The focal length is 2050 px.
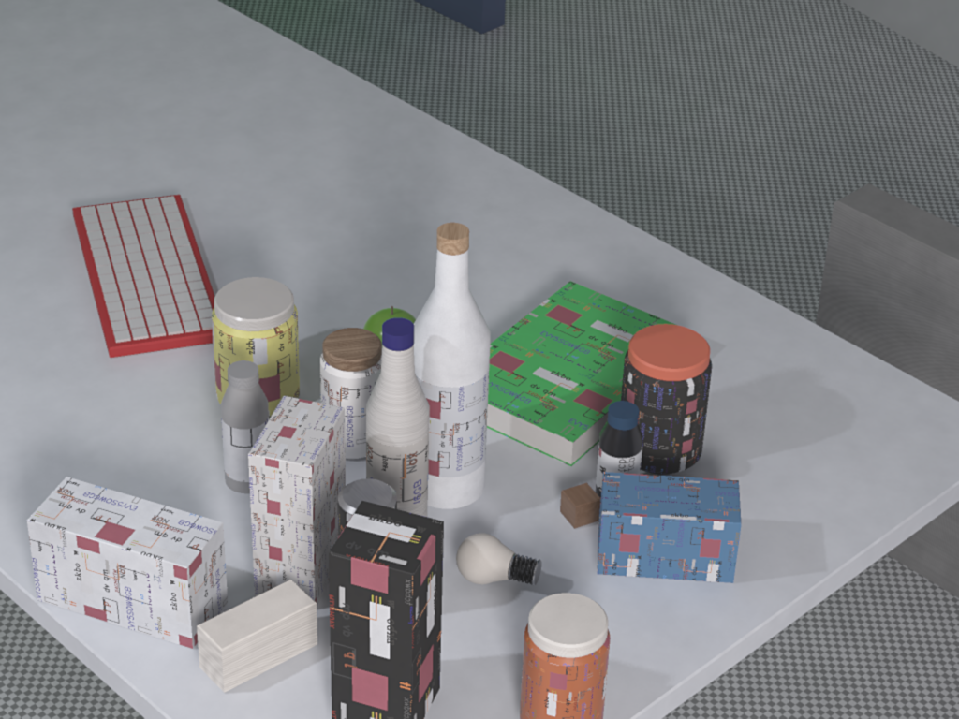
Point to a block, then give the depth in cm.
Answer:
[257,635], 180.4 cm

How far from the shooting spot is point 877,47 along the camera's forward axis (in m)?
4.91

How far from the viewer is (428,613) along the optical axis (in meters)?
1.73

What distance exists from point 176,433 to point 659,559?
1.727 ft

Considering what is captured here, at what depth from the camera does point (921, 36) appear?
4.91 metres

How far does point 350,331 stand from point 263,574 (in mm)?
284

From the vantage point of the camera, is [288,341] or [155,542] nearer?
[155,542]

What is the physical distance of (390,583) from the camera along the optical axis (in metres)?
1.67

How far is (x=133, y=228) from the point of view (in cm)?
240.0

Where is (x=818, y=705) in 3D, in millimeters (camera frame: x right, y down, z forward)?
(515, 527, 3117)

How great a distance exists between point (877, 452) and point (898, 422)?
61 millimetres

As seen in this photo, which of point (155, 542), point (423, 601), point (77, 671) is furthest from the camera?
point (77, 671)

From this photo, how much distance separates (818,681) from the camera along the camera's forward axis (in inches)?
124.39

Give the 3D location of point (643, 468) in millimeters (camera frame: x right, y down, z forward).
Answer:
(167, 111, 2077)

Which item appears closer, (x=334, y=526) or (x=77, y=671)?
(x=334, y=526)

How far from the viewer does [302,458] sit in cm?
181.3

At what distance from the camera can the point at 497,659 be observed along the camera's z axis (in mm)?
1859

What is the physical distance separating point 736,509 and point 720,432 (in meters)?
0.23
